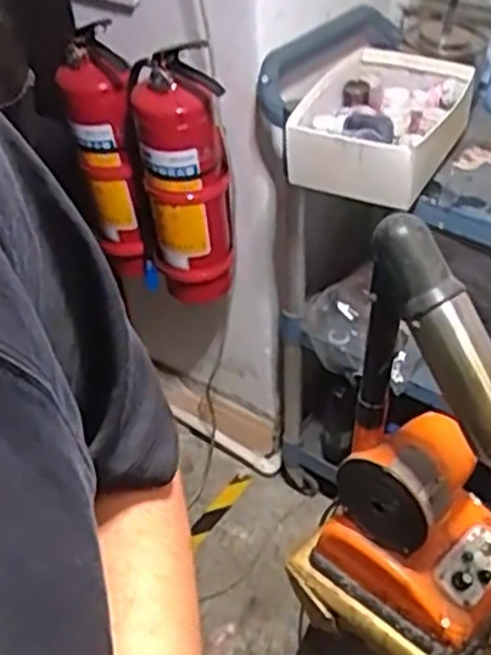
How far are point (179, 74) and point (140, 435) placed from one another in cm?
91.0

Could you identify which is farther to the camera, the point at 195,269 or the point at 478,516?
the point at 195,269

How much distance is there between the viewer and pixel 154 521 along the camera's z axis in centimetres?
37.2

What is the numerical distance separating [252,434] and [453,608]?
0.895 m

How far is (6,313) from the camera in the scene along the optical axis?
0.245m

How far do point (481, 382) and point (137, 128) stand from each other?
2.445 feet

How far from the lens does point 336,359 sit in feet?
4.506

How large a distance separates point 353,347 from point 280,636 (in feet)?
1.934

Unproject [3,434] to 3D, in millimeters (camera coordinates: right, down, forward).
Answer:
(-74, 33, 241)

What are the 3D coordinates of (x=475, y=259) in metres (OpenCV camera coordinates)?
(0.443, -0.130, 1.471)

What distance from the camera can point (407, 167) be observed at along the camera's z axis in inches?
40.38

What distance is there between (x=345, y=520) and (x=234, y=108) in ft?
2.133

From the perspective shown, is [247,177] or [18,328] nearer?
[18,328]

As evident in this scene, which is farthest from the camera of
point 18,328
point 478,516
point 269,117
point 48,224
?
point 269,117

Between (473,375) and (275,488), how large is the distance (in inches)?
42.71

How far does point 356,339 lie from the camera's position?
4.370 feet

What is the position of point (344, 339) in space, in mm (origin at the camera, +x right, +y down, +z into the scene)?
(173, 21, 1350)

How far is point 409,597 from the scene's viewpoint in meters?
0.909

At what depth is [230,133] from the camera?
124.4 centimetres

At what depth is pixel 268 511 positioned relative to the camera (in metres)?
1.682

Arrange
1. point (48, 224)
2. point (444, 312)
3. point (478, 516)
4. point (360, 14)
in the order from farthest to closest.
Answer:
point (360, 14) → point (478, 516) → point (444, 312) → point (48, 224)

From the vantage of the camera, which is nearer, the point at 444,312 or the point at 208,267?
the point at 444,312

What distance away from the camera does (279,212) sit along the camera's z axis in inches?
50.65
